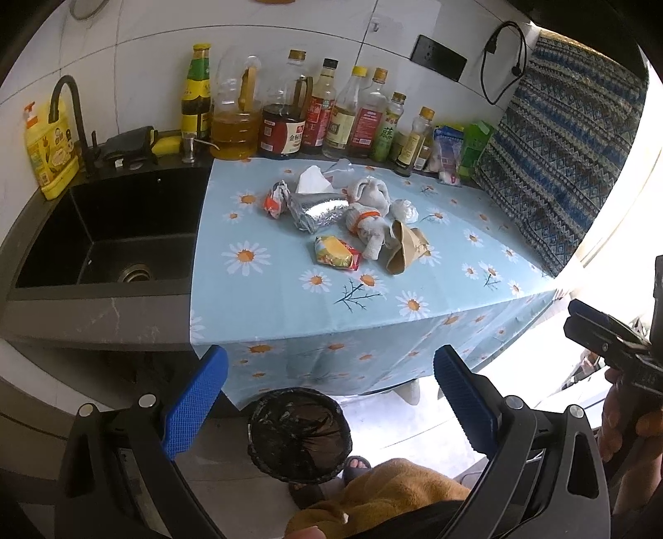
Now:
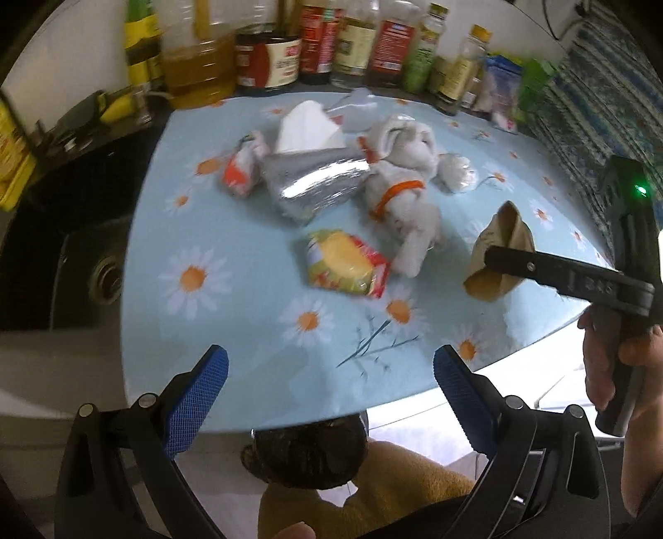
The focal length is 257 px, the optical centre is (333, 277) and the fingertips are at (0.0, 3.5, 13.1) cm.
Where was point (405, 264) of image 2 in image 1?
[370, 252]
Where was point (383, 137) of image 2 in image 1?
[356, 188]
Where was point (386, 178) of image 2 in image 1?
[358, 210]
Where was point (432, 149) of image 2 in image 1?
[386, 196]
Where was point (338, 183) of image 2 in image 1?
[331, 212]
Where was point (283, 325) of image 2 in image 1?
[302, 281]
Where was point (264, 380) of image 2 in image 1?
[291, 309]
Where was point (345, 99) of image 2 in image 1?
[333, 166]
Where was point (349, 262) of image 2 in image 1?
[339, 251]
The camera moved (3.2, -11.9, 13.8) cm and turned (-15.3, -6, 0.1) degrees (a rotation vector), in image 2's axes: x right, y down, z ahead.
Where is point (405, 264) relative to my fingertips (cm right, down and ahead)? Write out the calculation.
Match in image 1: (370, 252)
Lens distortion: small
Corrected for the turn = (370, 252) rotated by (15.3, 6, -0.1) degrees = (401, 178)
Disparity in y = 178 - 264 = -86 px
Pixels from centre = 178 - 277 = -99 px
Depth = (focal length * move down - pixels from centre * move ahead) / disparity = (257 * (-11.9) - (-99) * 13.8) / (-86) = (-3058.3 - (-1366.2)) / (-86) = -1692.1 / (-86) = 19.7 cm
Right of the camera: about 5.7 cm
Down from the camera: about -1.0 cm
From the fingertips = (right, down, depth) - fingertips = (5.7, -1.0, 19.7) - (0.0, 3.5, 13.1) = (5.7, -4.5, 6.6) cm
Between the fingers? no
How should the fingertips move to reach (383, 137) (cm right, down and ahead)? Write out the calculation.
Match in image 1: (356, 188)
Lens distortion: too large to triangulate
Depth: about 20.6 cm
Right of the camera: about 4.6 cm
Down from the camera: about -12.8 cm
From the fingertips = (right, down, depth) - fingertips = (4.6, -12.8, 20.6) - (0.0, 3.5, 13.1) = (4.6, -16.3, 7.5) cm
Between the fingers? no
